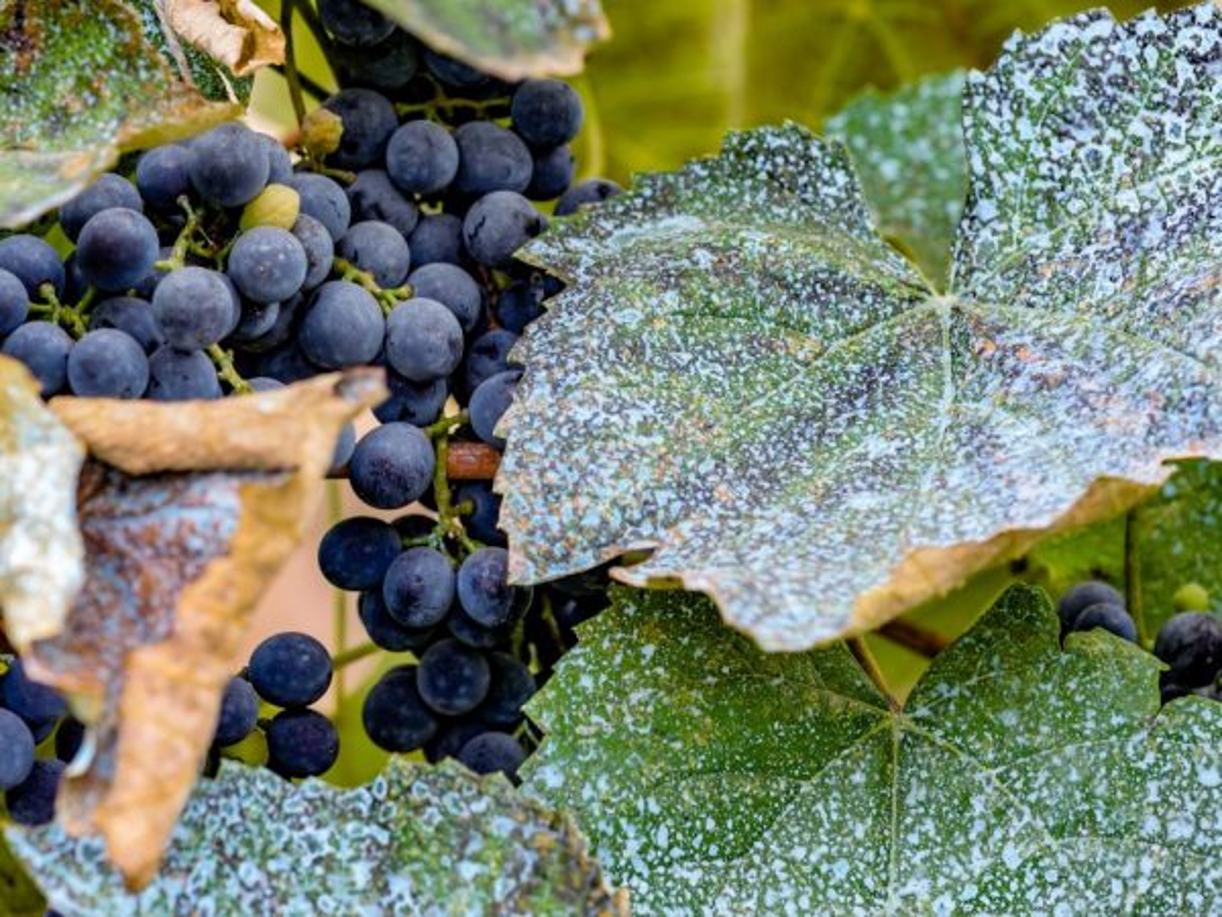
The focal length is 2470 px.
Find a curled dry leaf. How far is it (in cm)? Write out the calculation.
Position in the image: (178, 583)
Opposite edges: (84, 832), (239, 400)
Span in the image = sqrt((239 - 84)^2 + (832 - 400)^2) = 459 px
Actual span ≈ 6.9 cm
Distance = focal length * actual span / span in the image = 2470 * 6.9 / 459 = 37.1 cm
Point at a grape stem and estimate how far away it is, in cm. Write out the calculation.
Position in the image: (445, 494)
Opposite edges: (440, 549), (442, 418)
Span in the image = sqrt((442 - 440)^2 + (549 - 418)^2) = 131 px
Actual span ≈ 2.4 cm
Distance = focal length * actual span / span in the image = 2470 * 2.4 / 131 = 45.3 cm
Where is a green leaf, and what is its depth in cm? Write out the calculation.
Position in the image: (911, 164)
Opposite edges: (899, 92), (935, 284)
Span in the image = sqrt((935 - 899)^2 + (284 - 92)^2) = 195 px
Actual span ≈ 4.9 cm
Distance = focal length * actual span / span in the image = 2470 * 4.9 / 195 = 62.1 cm
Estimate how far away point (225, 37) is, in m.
0.44
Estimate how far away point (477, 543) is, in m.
0.46
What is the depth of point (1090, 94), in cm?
47.3
